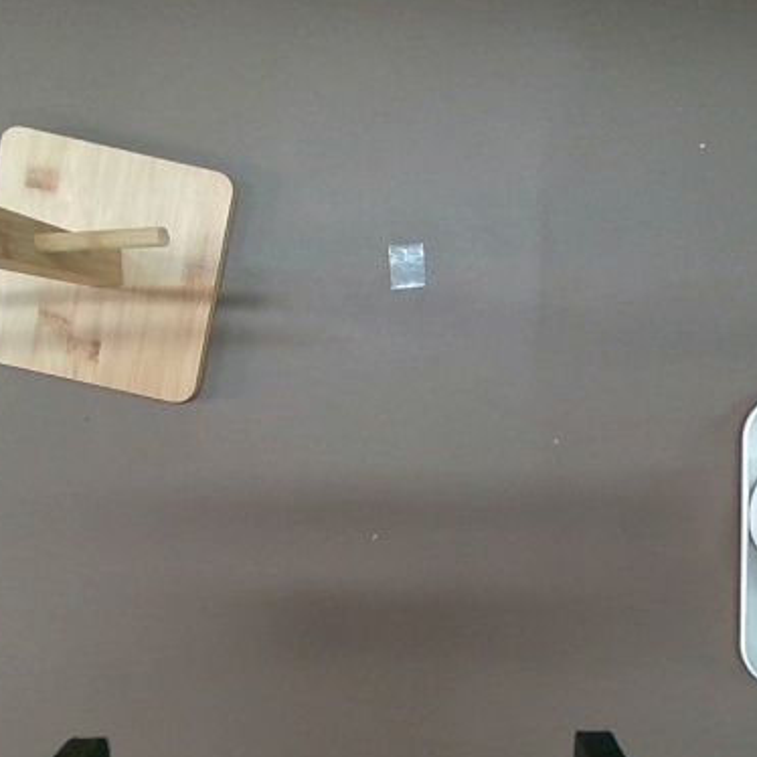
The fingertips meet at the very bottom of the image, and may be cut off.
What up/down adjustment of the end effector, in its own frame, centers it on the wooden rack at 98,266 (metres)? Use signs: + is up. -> 0.152
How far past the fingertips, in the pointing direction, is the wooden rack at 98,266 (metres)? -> 0.343
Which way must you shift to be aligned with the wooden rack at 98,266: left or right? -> left
